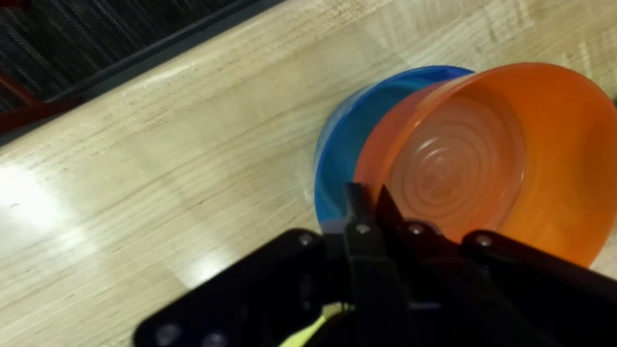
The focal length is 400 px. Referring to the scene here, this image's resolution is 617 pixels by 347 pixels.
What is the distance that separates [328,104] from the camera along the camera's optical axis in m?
0.234

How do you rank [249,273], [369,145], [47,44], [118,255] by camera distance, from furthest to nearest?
[47,44] → [118,255] → [369,145] → [249,273]

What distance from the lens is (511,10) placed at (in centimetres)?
24.3

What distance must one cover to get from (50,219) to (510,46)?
0.946 ft

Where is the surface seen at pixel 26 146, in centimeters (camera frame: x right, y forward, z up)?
(-14.6, 20.2, 1.4)

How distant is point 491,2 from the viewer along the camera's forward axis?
239mm

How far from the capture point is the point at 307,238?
11.8 cm

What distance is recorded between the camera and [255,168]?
0.235m

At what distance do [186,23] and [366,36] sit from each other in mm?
934

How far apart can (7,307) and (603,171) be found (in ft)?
1.031

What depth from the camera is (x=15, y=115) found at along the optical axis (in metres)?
0.787

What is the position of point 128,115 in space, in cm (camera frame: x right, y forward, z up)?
(-9.6, 20.9, 3.1)

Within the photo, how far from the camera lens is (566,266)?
110mm

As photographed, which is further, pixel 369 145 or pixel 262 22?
pixel 262 22

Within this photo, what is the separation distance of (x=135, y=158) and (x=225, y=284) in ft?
0.473

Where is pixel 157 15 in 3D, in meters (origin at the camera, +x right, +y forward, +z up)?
(-0.389, 1.008, 0.406)

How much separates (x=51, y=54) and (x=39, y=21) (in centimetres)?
7.9

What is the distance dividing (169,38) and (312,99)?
3.069 feet

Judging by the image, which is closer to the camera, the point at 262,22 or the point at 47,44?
the point at 262,22

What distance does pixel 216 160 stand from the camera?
228 millimetres

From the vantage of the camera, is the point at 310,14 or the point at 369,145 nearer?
the point at 369,145

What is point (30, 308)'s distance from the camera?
0.228 meters

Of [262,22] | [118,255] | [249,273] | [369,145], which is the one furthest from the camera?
[118,255]
